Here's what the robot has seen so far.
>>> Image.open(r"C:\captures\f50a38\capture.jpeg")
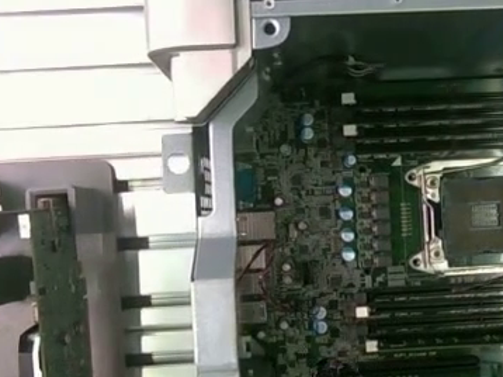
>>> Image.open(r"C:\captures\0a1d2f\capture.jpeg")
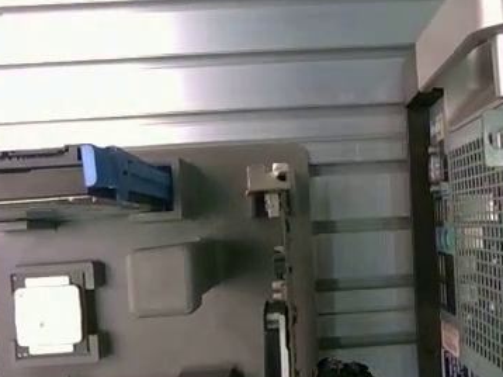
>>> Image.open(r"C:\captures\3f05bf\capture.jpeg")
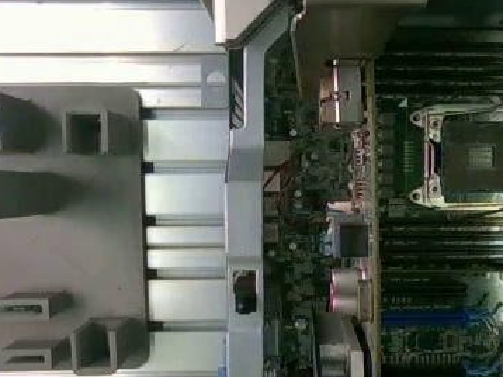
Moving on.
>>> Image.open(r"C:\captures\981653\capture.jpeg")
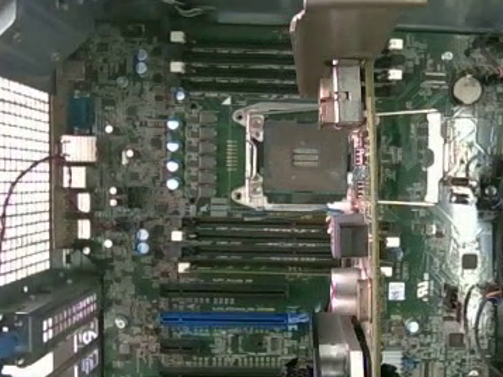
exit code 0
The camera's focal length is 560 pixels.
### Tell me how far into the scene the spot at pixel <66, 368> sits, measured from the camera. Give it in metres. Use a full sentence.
The distance between the camera and the spot at pixel <66, 368> comes out to 0.346 m.

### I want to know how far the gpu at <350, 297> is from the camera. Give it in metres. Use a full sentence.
Along the camera's viewing axis, the gpu at <350, 297> is 0.146 m out.

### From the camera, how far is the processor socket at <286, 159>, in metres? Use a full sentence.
The z-distance from the camera to the processor socket at <286, 159> is 0.390 m.

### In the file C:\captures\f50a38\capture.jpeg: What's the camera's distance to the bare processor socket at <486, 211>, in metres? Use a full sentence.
Measured from the camera, the bare processor socket at <486, 211> is 0.346 m away.

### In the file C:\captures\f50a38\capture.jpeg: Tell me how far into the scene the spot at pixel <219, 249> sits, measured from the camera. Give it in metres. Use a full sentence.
The spot at pixel <219, 249> lies at roughly 0.223 m from the camera.

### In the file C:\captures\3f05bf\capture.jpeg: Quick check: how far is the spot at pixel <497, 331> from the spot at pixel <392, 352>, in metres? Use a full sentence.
Going straight from the spot at pixel <497, 331> to the spot at pixel <392, 352> covers 0.078 m.

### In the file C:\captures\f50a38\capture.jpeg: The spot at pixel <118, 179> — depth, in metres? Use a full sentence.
Along the camera's viewing axis, the spot at pixel <118, 179> is 0.390 m out.

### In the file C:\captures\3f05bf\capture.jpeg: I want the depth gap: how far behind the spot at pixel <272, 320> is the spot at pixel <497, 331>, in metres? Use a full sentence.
Seen from the camera, the spot at pixel <497, 331> lies further off than the spot at pixel <272, 320> by about 0.087 m.

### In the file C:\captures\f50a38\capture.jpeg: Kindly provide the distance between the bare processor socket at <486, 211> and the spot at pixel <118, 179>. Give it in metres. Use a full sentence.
The straight-line distance between the bare processor socket at <486, 211> and the spot at pixel <118, 179> is 0.247 m.

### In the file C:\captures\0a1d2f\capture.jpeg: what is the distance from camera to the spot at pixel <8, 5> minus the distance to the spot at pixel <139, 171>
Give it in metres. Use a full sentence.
The extra depth of the spot at pixel <8, 5> over the spot at pixel <139, 171> is 0.126 m.

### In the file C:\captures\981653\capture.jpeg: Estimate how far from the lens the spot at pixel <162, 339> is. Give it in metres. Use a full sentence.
By my estimate, the spot at pixel <162, 339> is 0.400 m from the camera.

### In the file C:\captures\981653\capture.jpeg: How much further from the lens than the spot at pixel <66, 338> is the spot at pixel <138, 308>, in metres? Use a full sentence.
The spot at pixel <138, 308> is more remote from the camera than the spot at pixel <66, 338> by 0.060 m.

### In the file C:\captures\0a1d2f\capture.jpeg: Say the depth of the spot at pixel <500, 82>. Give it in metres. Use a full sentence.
The depth of the spot at pixel <500, 82> is 0.218 m.

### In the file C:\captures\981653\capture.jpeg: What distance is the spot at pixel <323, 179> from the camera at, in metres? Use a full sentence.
Relative to the camera, the spot at pixel <323, 179> sits at a depth of 0.388 m.

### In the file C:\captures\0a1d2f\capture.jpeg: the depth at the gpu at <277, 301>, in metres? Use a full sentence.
Seen from the camera, the gpu at <277, 301> lies at a depth of 0.307 m.

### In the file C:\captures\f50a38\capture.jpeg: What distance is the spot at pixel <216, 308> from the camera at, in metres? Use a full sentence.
From where the picture was taken, the spot at pixel <216, 308> is about 0.211 m away.

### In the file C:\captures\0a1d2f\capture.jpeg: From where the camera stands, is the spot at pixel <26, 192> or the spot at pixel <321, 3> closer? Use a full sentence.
Checking the spot at pixel <26, 192> against the spot at pixel <321, 3>, the one with less depth is the spot at pixel <26, 192>.

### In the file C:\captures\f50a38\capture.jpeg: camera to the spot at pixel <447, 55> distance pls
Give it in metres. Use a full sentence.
The distance from the camera to the spot at pixel <447, 55> is 0.304 m.

